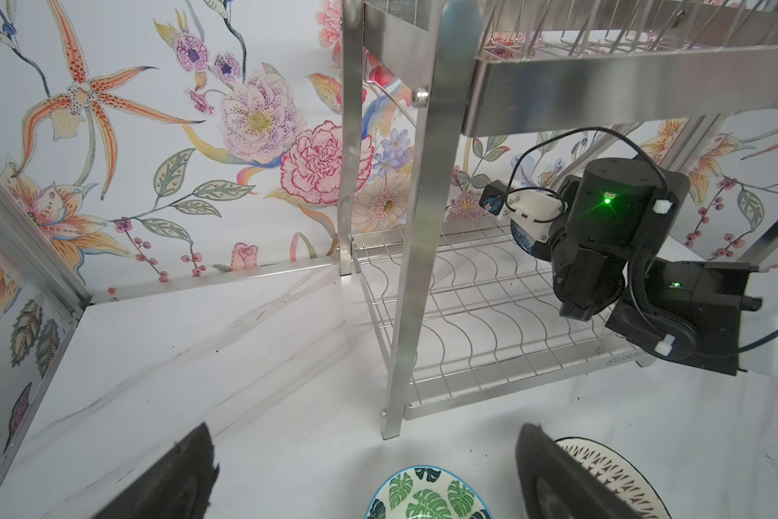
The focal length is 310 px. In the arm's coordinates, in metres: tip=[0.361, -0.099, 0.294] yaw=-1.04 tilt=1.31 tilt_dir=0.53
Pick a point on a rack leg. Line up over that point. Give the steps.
Rack leg: at (457, 19)
Where the gripper would land: below the image
Error right in the image ~ 0.035 m
Error up in the image ~ 0.111 m
Image right, in the arm's axes = (cos(yaw), sin(yaw)) = (cos(-1.04), sin(-1.04)) = (0.506, -0.862)
Image up, in the arm's axes = (-sin(yaw), cos(yaw)) = (0.862, 0.506)
Move = error right * image right + error up * image up = 0.035 * (0.506, -0.862) + 0.111 * (0.862, 0.506) = (0.113, 0.026) m
Goal = tip + move = (0.361, -0.099) + (0.113, 0.026) = (0.474, -0.073) m
Distance to move = sqrt(0.113**2 + 0.026**2) = 0.116 m
Lined up to begin with (within 0.02 m)? 0.116 >= 0.02, so no
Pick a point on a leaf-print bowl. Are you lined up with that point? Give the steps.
Leaf-print bowl: at (426, 511)
Where the gripper would land: below the image
Error right in the image ~ 0.068 m
Error up in the image ~ 0.041 m
Image right, in the arm's axes = (cos(yaw), sin(yaw)) = (cos(-1.04), sin(-1.04)) = (0.506, -0.862)
Image up, in the arm's axes = (-sin(yaw), cos(yaw)) = (0.862, 0.506)
Move = error right * image right + error up * image up = 0.068 * (0.506, -0.862) + 0.041 * (0.862, 0.506) = (0.070, -0.038) m
Goal = tip + move = (0.361, -0.099) + (0.070, -0.038) = (0.431, -0.137) m
Distance to move = sqrt(0.070**2 + (-0.038)**2) = 0.080 m
Lined up (within 0.02 m)? 0.080 >= 0.02, so no
